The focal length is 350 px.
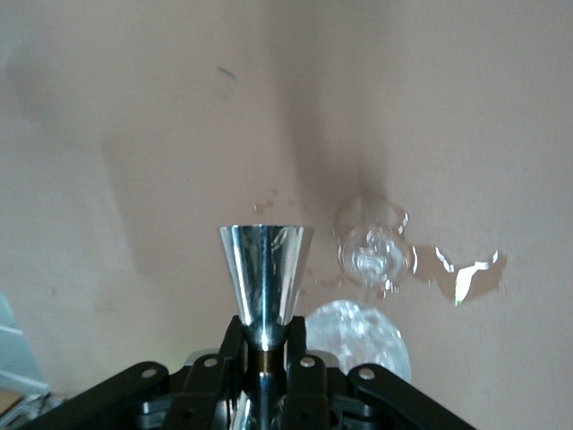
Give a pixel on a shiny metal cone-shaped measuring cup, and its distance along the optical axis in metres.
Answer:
(266, 273), 0.129 metres

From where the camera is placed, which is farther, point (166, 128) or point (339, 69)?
point (166, 128)

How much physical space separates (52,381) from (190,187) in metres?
0.58

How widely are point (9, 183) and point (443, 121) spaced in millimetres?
547

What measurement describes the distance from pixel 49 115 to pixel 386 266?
1.360 feet

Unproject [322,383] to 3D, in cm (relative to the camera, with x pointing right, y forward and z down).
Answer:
(1.0, 10.4, 5.0)

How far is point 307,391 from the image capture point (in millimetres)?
96

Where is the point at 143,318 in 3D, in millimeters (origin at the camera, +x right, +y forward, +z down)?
(-209, 495, 143)

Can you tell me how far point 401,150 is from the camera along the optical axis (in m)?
0.29

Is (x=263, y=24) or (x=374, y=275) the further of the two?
(x=374, y=275)

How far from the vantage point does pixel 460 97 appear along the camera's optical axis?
0.26 meters

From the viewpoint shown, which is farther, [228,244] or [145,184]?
[145,184]

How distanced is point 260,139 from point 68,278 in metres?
0.40

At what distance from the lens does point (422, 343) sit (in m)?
0.36

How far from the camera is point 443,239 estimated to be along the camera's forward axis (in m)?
0.31

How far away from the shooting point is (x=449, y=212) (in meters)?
0.30

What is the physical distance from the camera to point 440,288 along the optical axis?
325 millimetres

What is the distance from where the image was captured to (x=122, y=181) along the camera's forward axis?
404mm
